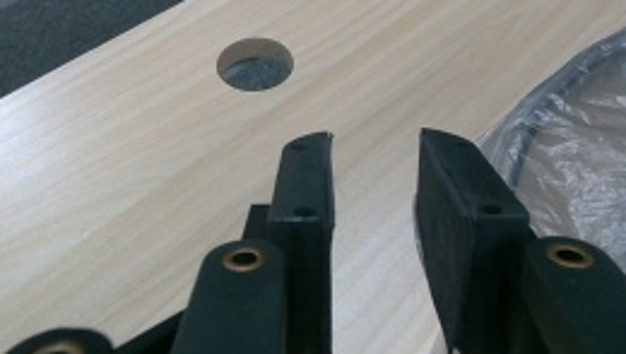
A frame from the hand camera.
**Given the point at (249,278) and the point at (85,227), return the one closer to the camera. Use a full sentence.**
For the point at (249,278) versus the point at (85,227), closer to the camera is the point at (249,278).

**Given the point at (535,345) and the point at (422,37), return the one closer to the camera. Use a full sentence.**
For the point at (535,345) versus the point at (422,37), closer to the camera is the point at (535,345).

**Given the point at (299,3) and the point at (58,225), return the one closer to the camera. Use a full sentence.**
For the point at (299,3) versus the point at (58,225), closer to the camera is the point at (58,225).

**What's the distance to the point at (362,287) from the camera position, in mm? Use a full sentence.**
The distance from the camera to the point at (362,287) is 258 millimetres.

